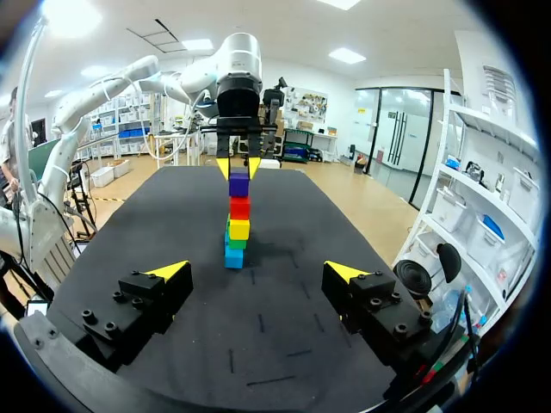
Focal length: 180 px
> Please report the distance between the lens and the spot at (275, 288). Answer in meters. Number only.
0.27
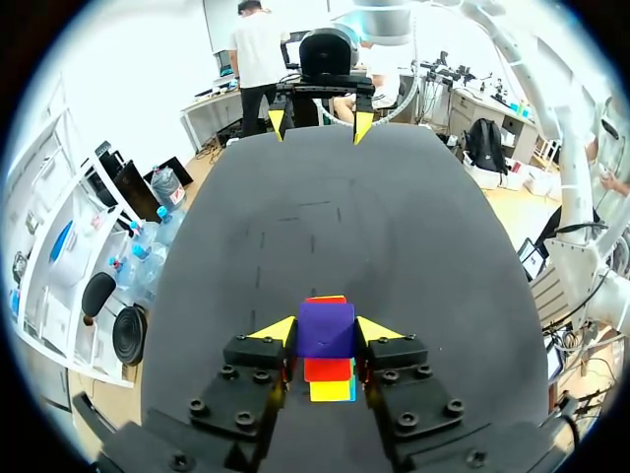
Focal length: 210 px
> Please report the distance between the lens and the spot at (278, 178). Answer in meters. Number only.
0.44
